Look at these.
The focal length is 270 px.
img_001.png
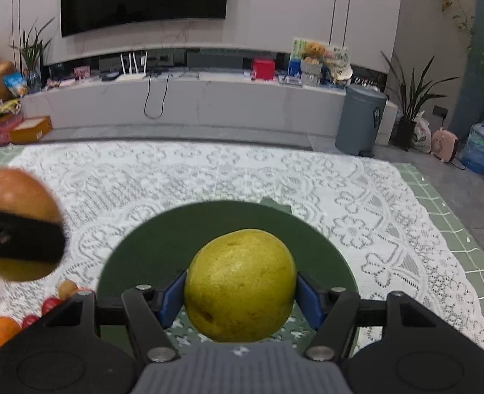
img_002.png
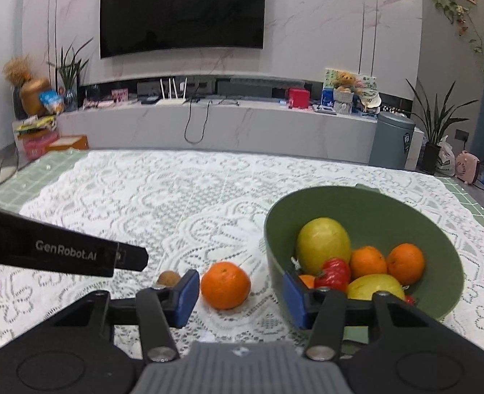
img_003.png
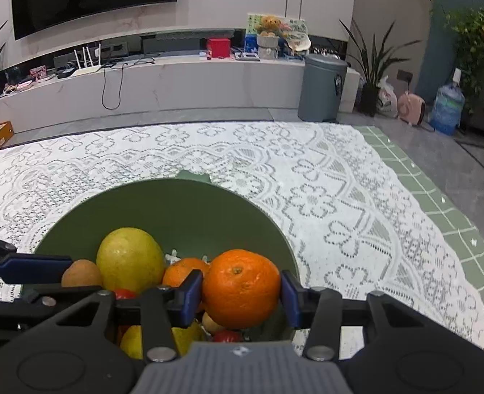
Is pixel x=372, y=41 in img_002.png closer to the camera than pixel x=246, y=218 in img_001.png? no
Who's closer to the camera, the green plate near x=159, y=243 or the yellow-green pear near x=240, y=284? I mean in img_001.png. yellow-green pear
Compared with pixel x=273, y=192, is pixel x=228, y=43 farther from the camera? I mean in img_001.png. yes
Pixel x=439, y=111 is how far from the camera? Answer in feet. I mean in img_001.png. 5.8
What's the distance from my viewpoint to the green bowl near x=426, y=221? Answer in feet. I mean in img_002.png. 0.8
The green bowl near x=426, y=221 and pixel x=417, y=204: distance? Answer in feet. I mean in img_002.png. 0.8
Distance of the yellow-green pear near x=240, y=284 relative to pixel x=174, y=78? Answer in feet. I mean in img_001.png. 5.5
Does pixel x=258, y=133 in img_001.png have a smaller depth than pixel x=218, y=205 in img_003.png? no
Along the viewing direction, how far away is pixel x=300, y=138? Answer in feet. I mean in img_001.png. 5.4
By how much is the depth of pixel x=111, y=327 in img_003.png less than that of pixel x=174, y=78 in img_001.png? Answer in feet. 4.9
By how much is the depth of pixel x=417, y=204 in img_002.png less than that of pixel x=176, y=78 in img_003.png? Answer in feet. 3.4
